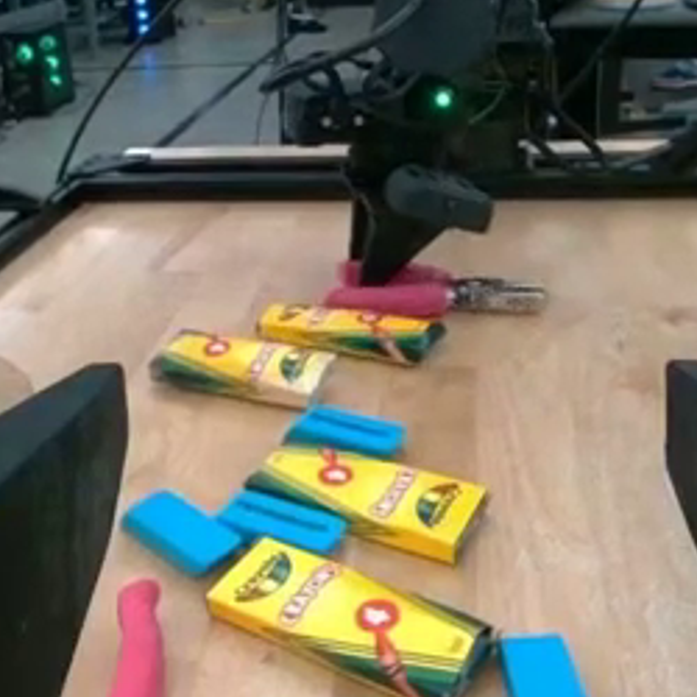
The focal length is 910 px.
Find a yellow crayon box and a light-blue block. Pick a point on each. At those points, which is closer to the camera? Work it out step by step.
Yellow crayon box: at (391, 639), depth: about 29.7 cm
Light-blue block: at (168, 522), depth: about 36.9 cm
Comparison: 29.7 < 36.9
Answer: yellow crayon box
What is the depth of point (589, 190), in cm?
73.2
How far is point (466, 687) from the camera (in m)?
0.290
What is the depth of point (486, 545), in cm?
35.9
